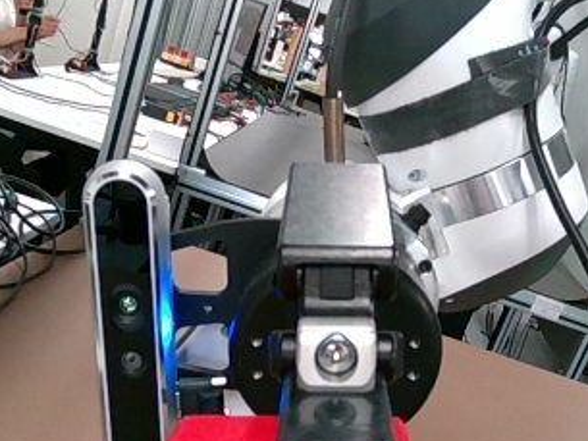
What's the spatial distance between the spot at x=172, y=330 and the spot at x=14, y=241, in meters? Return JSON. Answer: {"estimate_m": 0.985}
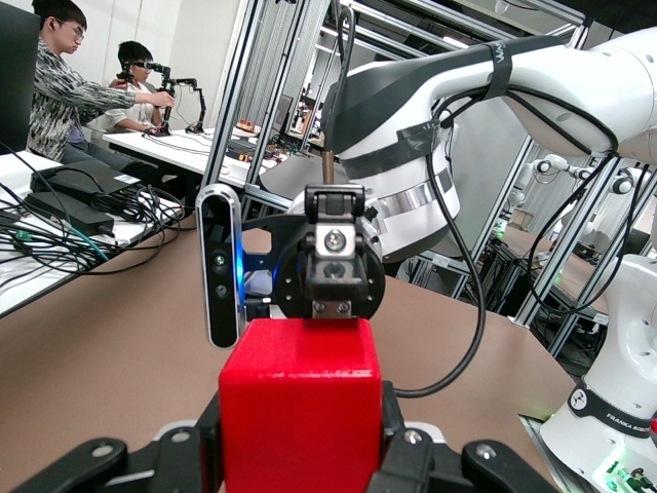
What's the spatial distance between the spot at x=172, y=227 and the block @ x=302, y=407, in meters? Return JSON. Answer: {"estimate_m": 1.111}
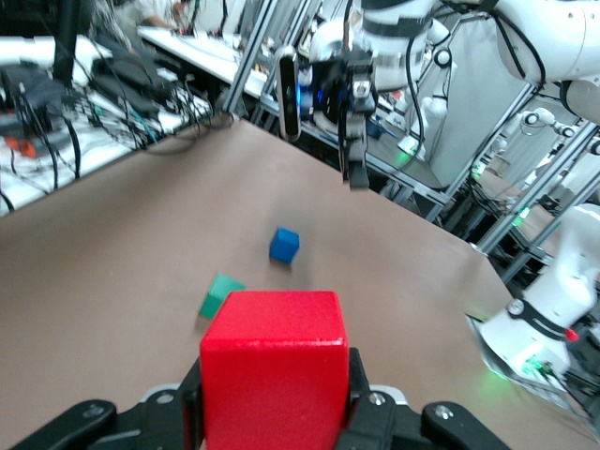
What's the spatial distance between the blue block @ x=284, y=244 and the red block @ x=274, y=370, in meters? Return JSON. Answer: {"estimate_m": 0.620}
